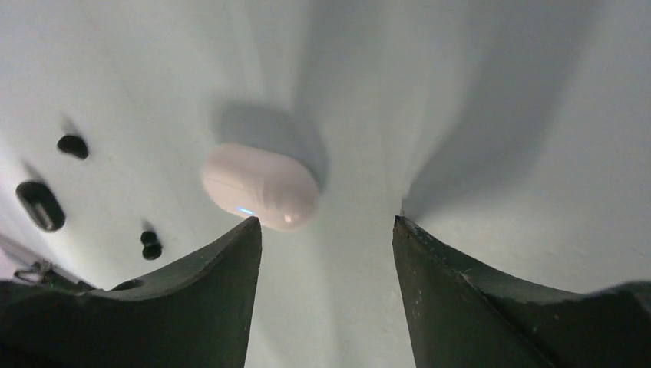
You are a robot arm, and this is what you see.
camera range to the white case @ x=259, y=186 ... 5.8 inches.
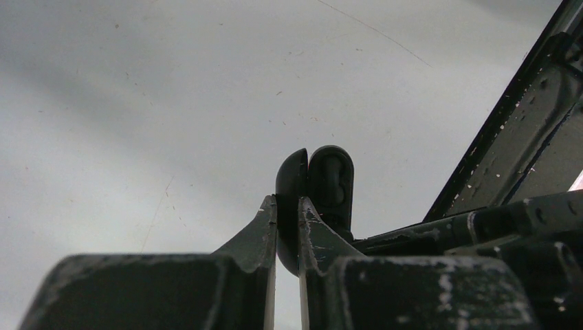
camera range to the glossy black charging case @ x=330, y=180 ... 5.9 inches.
